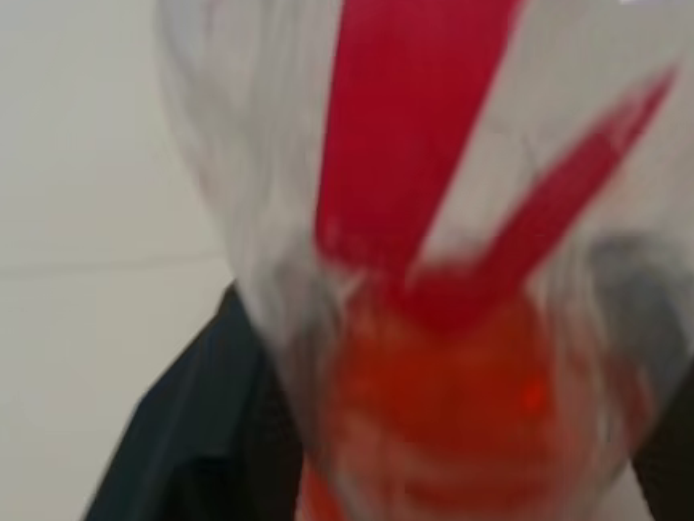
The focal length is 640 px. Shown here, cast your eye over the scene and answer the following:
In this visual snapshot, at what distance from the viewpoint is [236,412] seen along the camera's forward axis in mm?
67

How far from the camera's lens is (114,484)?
0.066m

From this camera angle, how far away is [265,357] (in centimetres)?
7.2

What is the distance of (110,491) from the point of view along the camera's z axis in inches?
2.58

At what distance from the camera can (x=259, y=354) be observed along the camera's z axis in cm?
7.1
